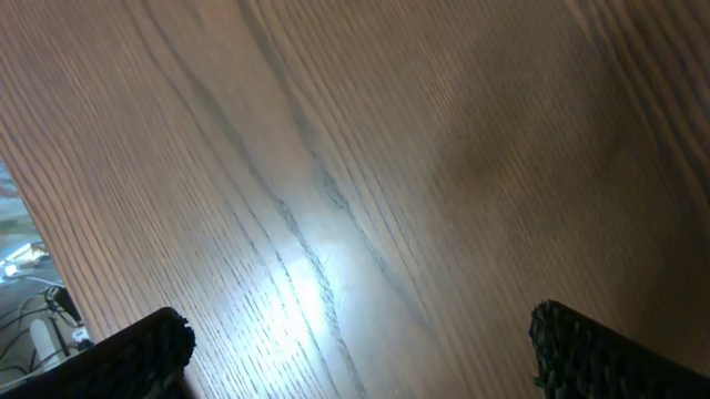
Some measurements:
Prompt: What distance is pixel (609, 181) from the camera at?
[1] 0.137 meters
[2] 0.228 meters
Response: 2

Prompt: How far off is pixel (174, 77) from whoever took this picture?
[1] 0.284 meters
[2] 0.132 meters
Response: 1

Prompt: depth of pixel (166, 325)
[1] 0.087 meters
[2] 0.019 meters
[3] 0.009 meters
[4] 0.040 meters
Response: 1

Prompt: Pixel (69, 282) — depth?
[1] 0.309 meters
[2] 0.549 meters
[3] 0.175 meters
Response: 1

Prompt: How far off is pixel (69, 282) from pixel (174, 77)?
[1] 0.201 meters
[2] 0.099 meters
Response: 1

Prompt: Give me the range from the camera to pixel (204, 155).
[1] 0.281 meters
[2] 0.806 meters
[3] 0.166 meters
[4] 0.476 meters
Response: 1

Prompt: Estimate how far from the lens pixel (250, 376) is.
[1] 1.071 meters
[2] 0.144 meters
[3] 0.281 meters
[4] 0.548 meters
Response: 3

